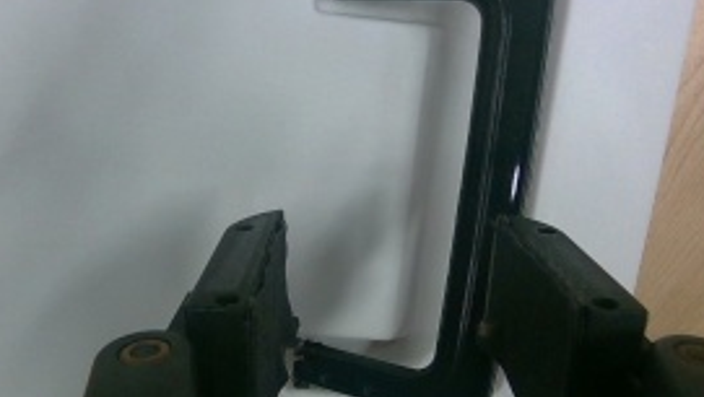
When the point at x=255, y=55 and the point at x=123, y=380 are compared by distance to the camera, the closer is the point at x=123, y=380.
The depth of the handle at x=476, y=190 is 124 millimeters.
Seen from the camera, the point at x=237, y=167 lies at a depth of 139 millimeters.
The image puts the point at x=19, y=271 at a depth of 136 millimeters.
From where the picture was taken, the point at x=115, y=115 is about 134 millimeters away.
